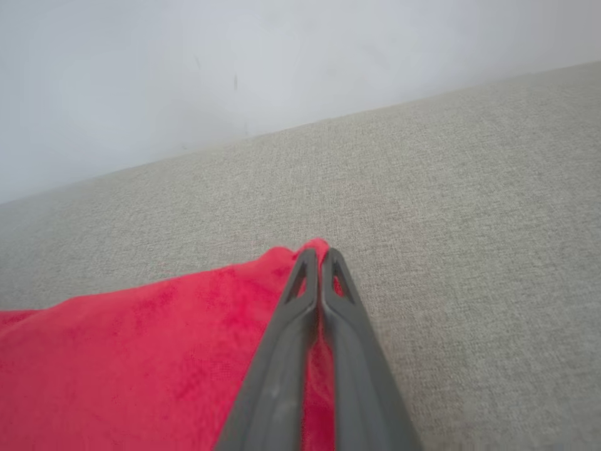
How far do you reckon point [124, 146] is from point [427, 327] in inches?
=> The estimated distance from point [427, 327] to point [124, 146] is 18.3 inches.
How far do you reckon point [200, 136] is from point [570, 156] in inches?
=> The estimated distance from point [570, 156] to point [200, 136] is 16.1 inches.
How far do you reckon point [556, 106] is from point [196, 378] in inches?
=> The estimated distance from point [196, 378] to point [556, 106] is 10.9 inches.
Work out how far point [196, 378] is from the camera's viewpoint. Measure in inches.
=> In camera coordinates, point [196, 378] has a depth of 4.9 inches.
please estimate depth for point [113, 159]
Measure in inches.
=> In this image, the depth of point [113, 159] is roughly 18.1 inches.
